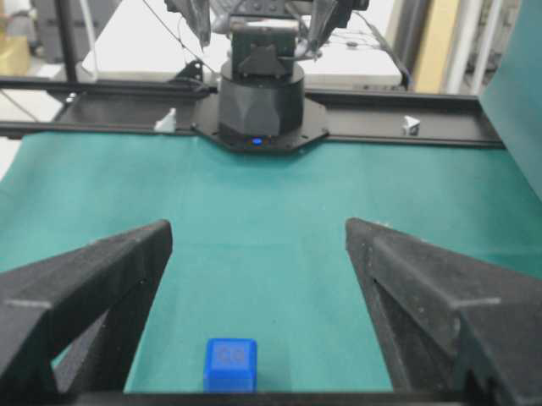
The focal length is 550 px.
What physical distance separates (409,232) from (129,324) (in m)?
0.523

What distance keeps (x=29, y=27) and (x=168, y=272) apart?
2.800 meters

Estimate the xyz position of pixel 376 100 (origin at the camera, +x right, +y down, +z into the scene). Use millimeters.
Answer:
(171, -174, 863)

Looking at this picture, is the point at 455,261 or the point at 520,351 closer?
the point at 520,351

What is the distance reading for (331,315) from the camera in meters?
0.511

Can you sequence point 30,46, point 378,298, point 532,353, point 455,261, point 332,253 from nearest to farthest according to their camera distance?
point 532,353, point 455,261, point 378,298, point 332,253, point 30,46

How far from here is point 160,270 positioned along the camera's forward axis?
150mm

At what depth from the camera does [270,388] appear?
0.441m

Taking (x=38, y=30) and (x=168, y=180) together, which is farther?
(x=38, y=30)

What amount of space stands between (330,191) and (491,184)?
0.212 meters

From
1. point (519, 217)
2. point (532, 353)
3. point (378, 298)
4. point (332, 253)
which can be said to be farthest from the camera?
point (519, 217)

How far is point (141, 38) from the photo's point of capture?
3.608ft

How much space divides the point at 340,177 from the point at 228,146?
14.9cm

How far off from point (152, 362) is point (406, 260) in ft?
1.221

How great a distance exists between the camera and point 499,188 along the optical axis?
2.293 feet

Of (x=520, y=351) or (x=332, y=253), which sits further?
(x=332, y=253)

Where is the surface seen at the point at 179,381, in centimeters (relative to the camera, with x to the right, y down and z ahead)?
(-7.0, 13.6, 43.7)

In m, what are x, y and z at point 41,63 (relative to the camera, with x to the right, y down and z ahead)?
(-1.108, -0.729, 2.702)

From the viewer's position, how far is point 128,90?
2.795 ft

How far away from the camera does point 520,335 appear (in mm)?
81

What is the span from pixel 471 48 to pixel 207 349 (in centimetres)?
191.4

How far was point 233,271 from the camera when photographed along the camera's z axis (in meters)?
0.548

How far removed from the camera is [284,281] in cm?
54.4
